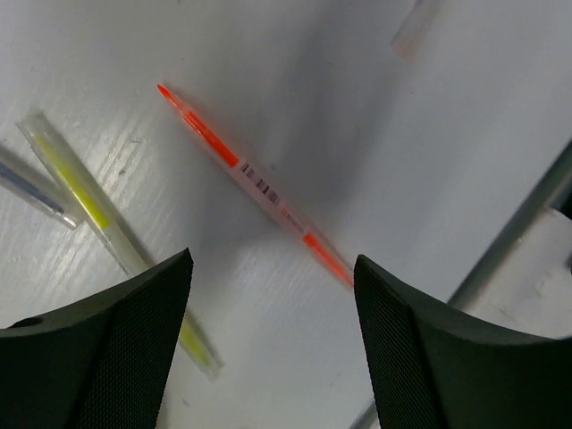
Could you estimate how far the yellow highlighter is from the camera in millimeters? Answer in JSON. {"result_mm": 145}
Distance the end effector must still advance to draw level with the orange marker in millimeters? Answer in JSON. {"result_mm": 39}
Need the left-right offset of the orange marker wrt the fingertips. Measure in millimeters. Answer in JSON. Positive means left. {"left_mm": 16}
